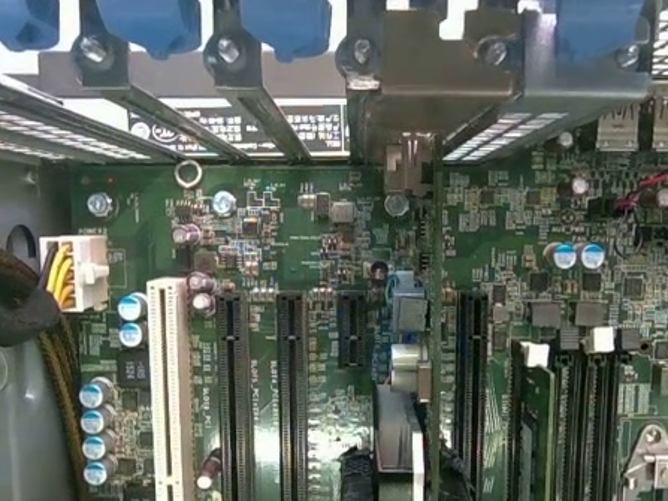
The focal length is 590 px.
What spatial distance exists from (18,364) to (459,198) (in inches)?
5.93

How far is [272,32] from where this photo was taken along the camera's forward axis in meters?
0.082

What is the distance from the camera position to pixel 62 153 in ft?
0.562

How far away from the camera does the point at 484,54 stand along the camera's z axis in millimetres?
91

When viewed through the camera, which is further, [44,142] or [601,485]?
[601,485]

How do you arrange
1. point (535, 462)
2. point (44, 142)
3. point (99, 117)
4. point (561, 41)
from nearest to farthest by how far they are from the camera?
point (561, 41)
point (99, 117)
point (44, 142)
point (535, 462)

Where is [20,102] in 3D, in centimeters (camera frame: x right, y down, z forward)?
(-5.4, -2.5, 10.7)

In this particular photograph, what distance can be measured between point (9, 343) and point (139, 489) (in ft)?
0.267

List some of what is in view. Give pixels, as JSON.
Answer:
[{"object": "gpu", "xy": [396, 447]}]

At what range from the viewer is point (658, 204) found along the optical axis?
0.615 feet

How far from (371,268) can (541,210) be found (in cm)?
6.2

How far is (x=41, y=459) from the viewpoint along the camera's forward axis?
0.633 feet

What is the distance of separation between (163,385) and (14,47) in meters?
0.130

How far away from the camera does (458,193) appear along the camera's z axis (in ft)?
0.655

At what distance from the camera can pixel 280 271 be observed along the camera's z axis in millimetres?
203

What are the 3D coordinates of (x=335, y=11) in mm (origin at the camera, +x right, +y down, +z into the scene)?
(0, -36, 91)

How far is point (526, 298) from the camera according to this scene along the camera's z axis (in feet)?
0.656

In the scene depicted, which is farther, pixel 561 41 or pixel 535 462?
pixel 535 462
